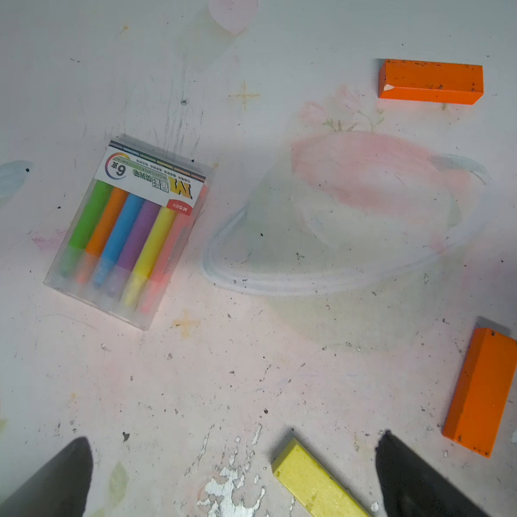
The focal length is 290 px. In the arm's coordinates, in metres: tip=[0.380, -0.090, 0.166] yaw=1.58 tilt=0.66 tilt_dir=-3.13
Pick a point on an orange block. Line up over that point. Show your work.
Orange block: at (481, 392)
Going straight down, the gripper lands at: (235, 373)
Offset right in the image: about 0.192 m
Offset up in the image: about -0.012 m
Image right, in the arm's axes = (cos(yaw), sin(yaw)) = (cos(1.58), sin(1.58)) = (-0.009, 1.000)
Image up, in the arm's axes = (-sin(yaw), cos(yaw)) = (-1.000, -0.009)
Move = offset right * image right + offset up * image up = 0.192 * (-0.009, 1.000) + (-0.012) * (-1.000, -0.009) = (0.010, 0.192) m
Target = tip + move = (0.380, -0.090) + (0.010, 0.192) = (0.390, 0.102) m
Length of the move = sqrt(0.010^2 + 0.192^2) = 0.192 m
Lined up already (within 0.02 m)? 0.192 >= 0.02, so no
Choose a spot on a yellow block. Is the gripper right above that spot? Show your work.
Yellow block: at (303, 476)
Going straight down, the gripper lands at: (235, 373)
Offset right in the image: about 0.052 m
Offset up in the image: about -0.070 m
Image right, in the arm's axes = (cos(yaw), sin(yaw)) = (cos(1.58), sin(1.58)) = (-0.009, 1.000)
Image up, in the arm's axes = (-sin(yaw), cos(yaw)) = (-1.000, -0.009)
Move = offset right * image right + offset up * image up = 0.052 * (-0.009, 1.000) + (-0.070) * (-1.000, -0.009) = (0.070, 0.053) m
Target = tip + move = (0.380, -0.090) + (0.070, 0.053) = (0.450, -0.037) m
Length of the move = sqrt(0.070^2 + 0.053^2) = 0.088 m
Lined up (within 0.02 m)? 0.088 >= 0.02, so no
